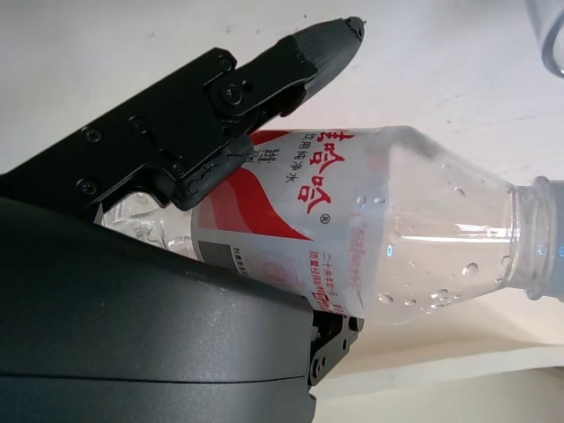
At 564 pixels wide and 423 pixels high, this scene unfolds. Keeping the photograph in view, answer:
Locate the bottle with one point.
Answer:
(370, 239)

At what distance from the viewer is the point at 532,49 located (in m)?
0.306
